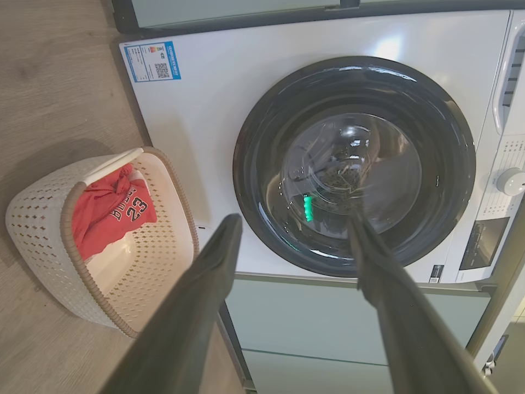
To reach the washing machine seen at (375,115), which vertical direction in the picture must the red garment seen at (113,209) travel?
up
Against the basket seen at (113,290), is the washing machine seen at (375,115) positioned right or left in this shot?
right
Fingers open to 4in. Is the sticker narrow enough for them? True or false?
true
